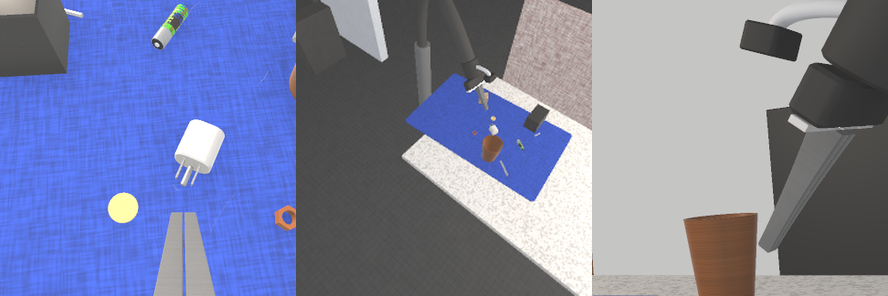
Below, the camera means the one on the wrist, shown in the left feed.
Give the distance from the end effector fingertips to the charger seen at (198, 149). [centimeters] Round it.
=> 8cm
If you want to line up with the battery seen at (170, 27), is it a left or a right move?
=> left
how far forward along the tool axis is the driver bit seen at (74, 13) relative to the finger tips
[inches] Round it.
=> 8in
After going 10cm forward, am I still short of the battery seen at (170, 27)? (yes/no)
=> yes
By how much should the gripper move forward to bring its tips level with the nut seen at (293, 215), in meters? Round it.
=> 0.08m
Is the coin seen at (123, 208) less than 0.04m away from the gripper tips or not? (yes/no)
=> no
